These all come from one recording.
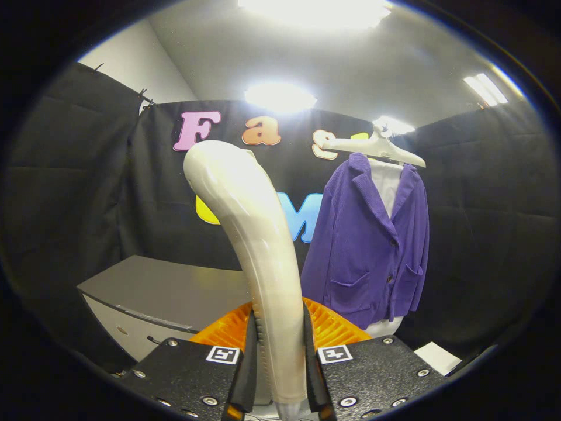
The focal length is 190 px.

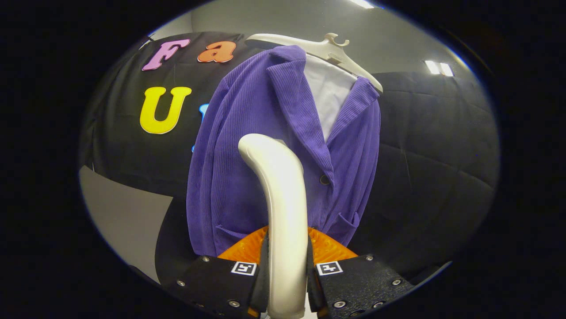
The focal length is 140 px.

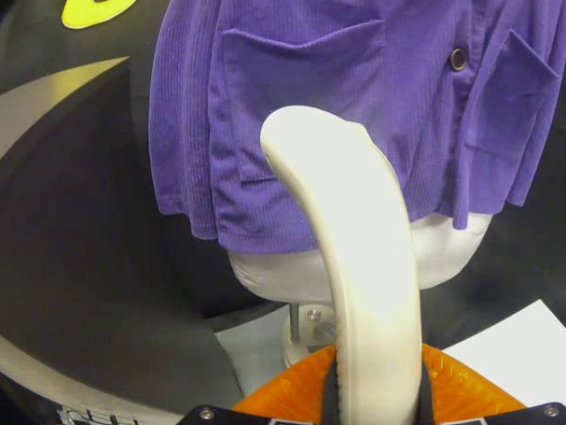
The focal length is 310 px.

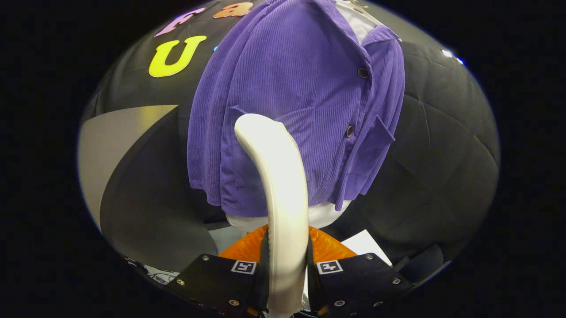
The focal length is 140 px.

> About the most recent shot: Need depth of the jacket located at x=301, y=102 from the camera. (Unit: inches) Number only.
8
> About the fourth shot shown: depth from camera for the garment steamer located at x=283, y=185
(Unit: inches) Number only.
4
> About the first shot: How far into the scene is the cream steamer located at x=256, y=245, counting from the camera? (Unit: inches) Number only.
4
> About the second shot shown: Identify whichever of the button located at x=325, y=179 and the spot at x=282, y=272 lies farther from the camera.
button located at x=325, y=179
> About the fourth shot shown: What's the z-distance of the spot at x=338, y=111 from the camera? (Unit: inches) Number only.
8
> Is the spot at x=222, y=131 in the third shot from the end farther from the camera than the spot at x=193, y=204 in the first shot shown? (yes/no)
No
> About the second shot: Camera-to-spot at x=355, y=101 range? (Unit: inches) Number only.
9
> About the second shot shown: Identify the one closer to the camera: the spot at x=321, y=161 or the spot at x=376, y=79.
spot at x=321, y=161
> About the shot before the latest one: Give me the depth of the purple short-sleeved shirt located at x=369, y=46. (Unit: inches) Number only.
8
